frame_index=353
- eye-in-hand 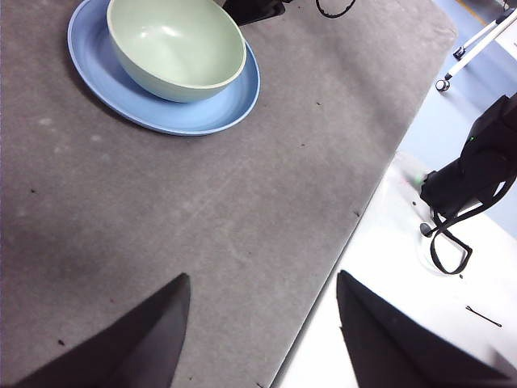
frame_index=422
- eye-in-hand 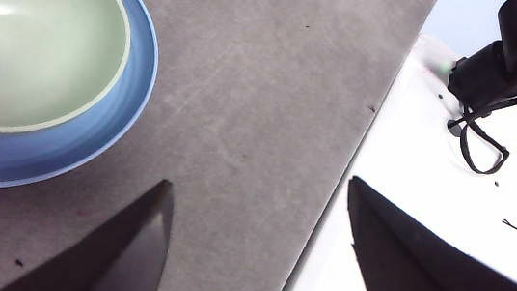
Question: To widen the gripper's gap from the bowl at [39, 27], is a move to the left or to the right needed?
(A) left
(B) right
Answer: B

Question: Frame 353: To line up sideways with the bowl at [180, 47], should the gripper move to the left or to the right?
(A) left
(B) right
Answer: A

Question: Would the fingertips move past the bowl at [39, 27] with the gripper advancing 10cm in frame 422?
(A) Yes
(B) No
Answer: B

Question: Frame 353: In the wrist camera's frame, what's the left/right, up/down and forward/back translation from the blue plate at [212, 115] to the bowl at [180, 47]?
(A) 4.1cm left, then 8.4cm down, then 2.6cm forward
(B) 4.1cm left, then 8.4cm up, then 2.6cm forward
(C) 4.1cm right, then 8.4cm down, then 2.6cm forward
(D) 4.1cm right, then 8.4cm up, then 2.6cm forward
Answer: B

